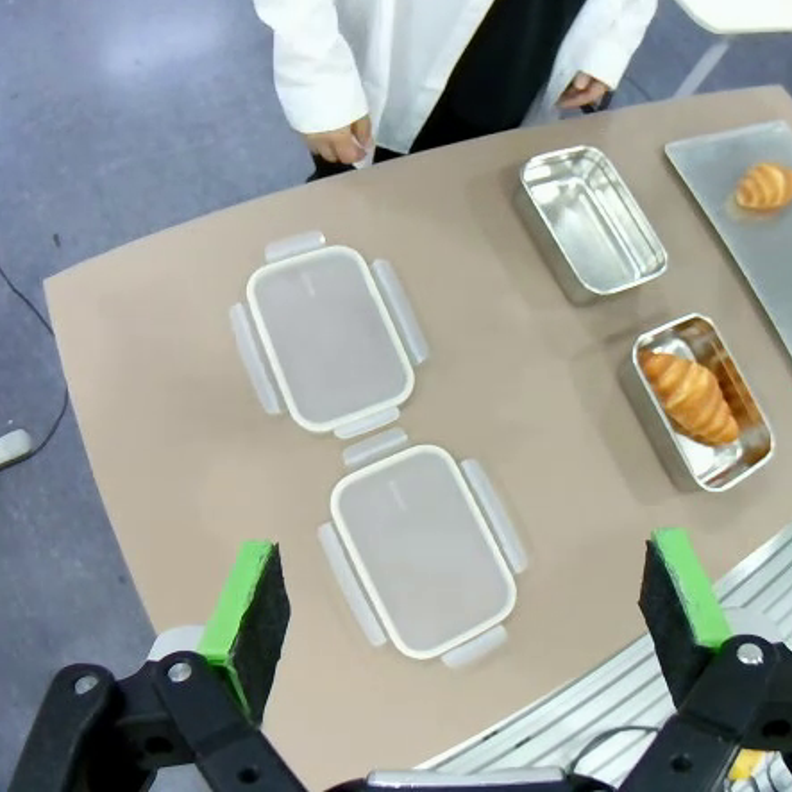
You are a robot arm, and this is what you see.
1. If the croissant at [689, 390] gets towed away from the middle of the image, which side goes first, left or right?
right
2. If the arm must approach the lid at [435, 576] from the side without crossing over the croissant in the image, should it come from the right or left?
left
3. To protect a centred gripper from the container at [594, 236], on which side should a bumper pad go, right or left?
right
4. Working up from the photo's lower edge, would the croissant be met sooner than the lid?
no
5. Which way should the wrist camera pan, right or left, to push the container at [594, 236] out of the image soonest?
left
